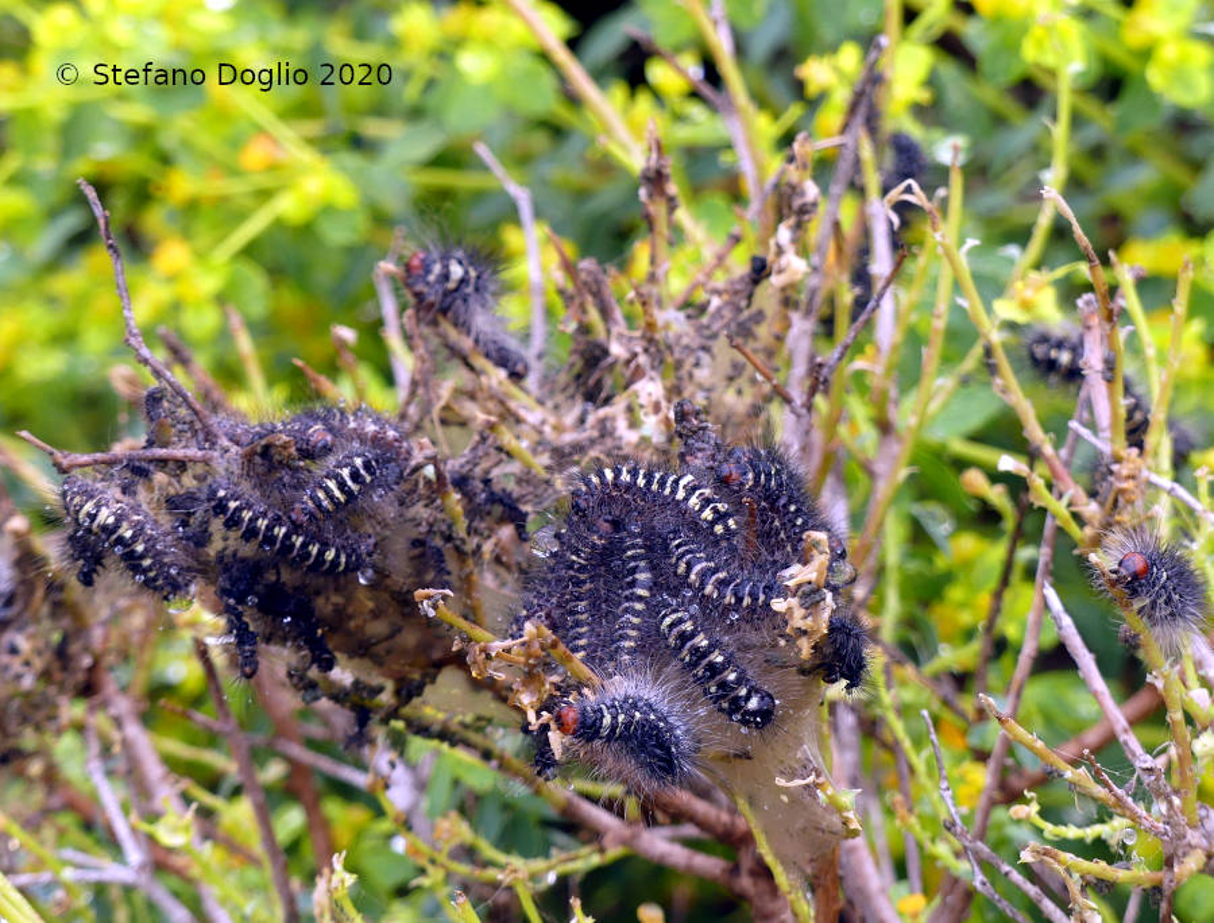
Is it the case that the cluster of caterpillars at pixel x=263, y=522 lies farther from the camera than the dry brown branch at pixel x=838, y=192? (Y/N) N
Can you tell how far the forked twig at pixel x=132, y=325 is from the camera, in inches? Looks like 8.9 inches.
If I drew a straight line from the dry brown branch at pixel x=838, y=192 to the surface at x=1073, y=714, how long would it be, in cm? Looks like 10.5 centimeters.
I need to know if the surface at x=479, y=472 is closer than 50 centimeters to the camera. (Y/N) Y
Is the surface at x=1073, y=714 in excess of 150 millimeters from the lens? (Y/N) Y
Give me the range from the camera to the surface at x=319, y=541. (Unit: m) That's 0.227 meters.
